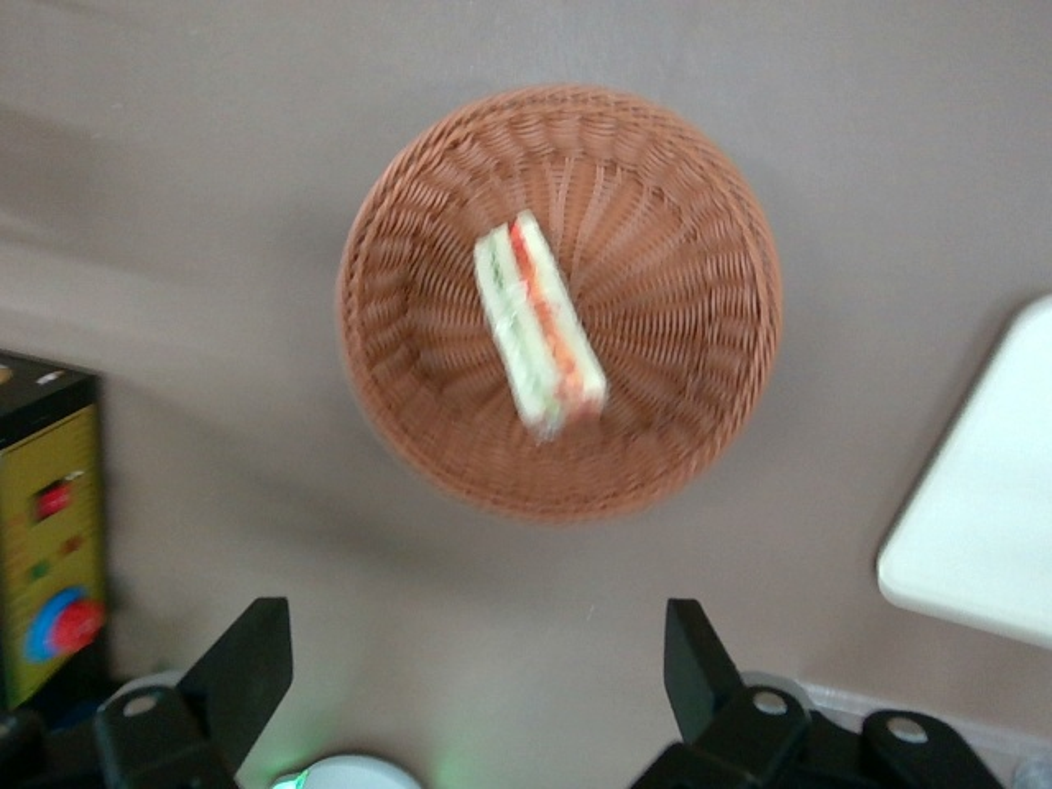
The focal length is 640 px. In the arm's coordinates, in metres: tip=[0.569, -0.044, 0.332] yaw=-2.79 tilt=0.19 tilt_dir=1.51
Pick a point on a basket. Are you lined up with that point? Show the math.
Basket: at (651, 221)
Spot straight below the gripper: (534, 371)
Offset right in the picture: about 0.074 m
Offset up in the picture: about 0.076 m
Picture right, in the arm's axes = (cos(yaw), sin(yaw)) = (cos(-2.79), sin(-2.79)) = (-0.939, -0.344)
Picture up, in the arm's axes = (-sin(yaw), cos(yaw)) = (0.344, -0.939)
Move = offset right * picture right + offset up * picture up = 0.074 * (-0.939, -0.344) + 0.076 * (0.344, -0.939) = (-0.043, -0.097) m
Goal = tip + move = (0.569, -0.044) + (-0.043, -0.097) = (0.526, -0.141) m
Length of the move = sqrt((-0.043)^2 + (-0.097)^2) = 0.106 m
Lined up (within 0.02 m)? 0.106 >= 0.02, so no
